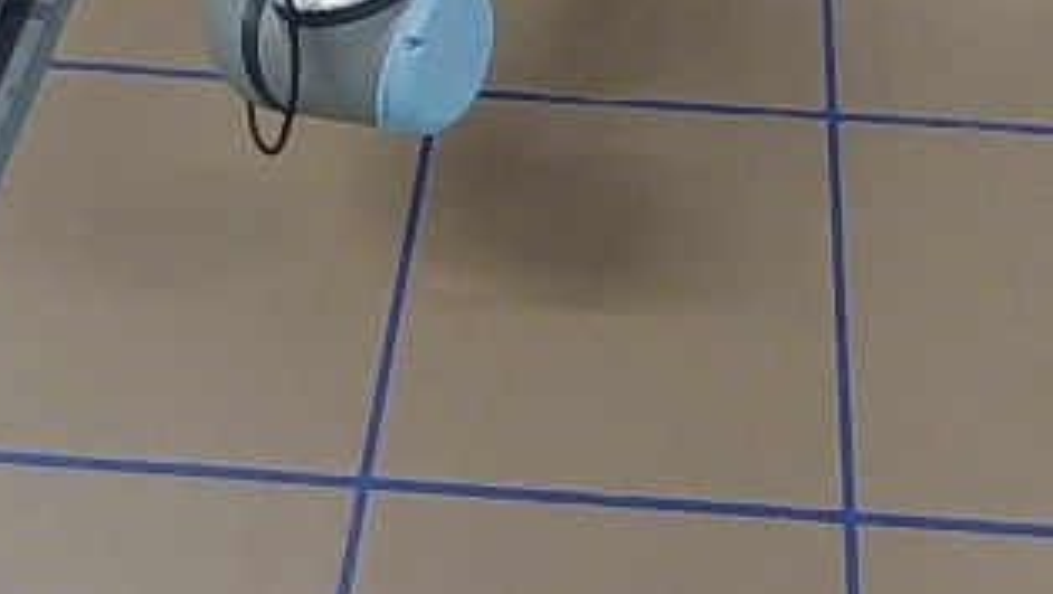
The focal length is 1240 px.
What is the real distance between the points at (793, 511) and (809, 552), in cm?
3.4
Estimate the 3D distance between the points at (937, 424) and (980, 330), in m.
0.100
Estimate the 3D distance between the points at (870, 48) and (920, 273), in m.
0.267
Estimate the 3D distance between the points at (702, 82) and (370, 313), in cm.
40.7
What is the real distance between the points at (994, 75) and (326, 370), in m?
0.720
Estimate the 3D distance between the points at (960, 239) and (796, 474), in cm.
28.5
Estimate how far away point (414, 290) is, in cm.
112.7
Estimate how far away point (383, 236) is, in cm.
115.5
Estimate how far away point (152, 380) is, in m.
1.072
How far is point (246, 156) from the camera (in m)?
1.207
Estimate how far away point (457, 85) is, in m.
0.858
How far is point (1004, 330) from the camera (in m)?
1.103
